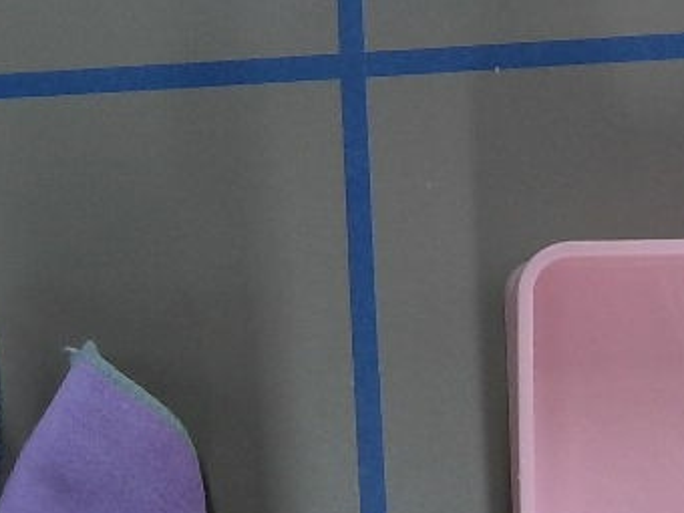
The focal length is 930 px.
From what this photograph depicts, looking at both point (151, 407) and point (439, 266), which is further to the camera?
point (439, 266)

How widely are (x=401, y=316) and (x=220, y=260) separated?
0.074 m

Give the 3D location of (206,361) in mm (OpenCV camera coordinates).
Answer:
(-53, 41, 368)

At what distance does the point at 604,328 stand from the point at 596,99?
0.289 ft

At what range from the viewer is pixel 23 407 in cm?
37.2

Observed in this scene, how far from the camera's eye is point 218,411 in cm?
36.9

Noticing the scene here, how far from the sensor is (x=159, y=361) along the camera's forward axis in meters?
0.369

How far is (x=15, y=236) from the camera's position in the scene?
370 mm

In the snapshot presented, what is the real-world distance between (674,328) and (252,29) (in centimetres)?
20.0

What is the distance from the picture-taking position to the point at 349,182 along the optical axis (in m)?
0.363

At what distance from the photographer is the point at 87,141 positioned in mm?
367

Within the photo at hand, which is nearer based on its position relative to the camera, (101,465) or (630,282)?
(101,465)

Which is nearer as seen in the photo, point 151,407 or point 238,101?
point 151,407

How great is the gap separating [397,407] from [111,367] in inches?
4.31

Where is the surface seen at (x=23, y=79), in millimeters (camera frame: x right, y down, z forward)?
(-128, -71, 367)

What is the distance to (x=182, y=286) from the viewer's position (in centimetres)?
36.8

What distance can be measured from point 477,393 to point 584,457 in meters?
0.046

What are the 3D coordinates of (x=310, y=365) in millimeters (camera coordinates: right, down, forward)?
(-12, 42, 366)

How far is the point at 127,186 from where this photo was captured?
367 mm

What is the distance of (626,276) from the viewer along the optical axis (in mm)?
357

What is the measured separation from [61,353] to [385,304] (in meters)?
0.129
